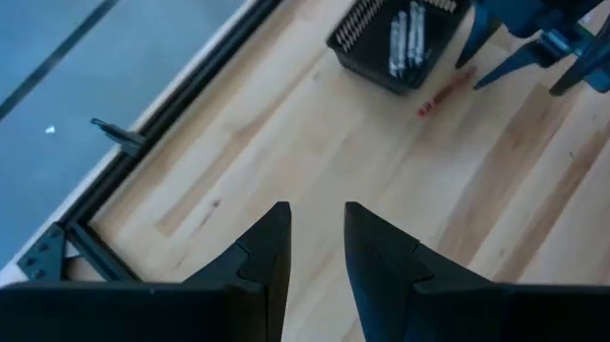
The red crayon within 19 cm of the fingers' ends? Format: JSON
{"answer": false}
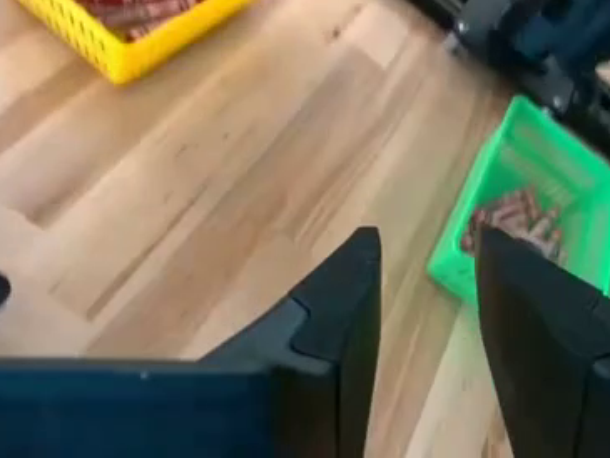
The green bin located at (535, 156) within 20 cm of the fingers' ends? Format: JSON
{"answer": false}
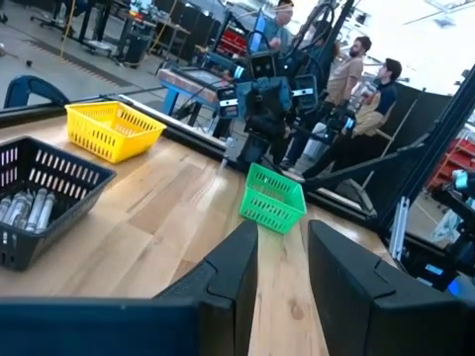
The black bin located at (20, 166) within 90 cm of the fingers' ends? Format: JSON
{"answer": true}
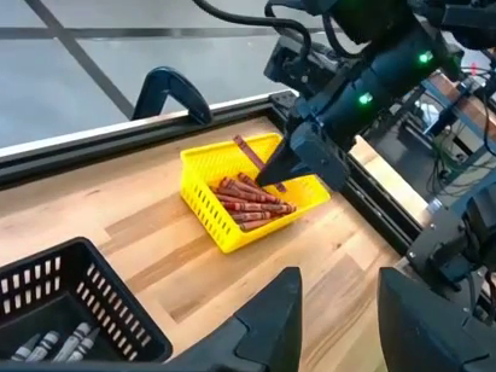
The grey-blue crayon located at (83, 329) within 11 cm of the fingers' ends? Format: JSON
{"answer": false}
